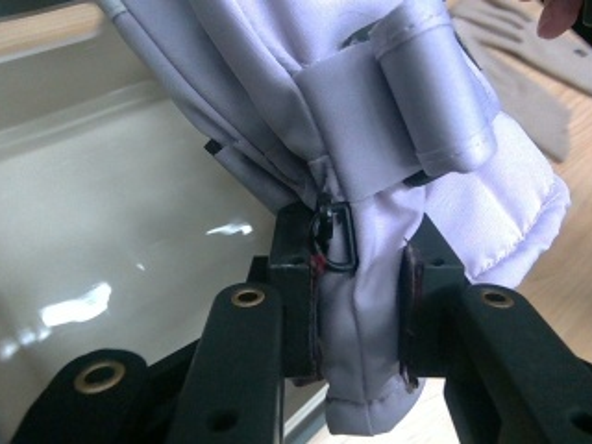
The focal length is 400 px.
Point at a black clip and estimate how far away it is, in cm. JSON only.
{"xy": [333, 211], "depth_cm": 8.3}
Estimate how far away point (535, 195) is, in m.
0.13
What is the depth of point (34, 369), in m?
0.21
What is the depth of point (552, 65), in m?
0.47
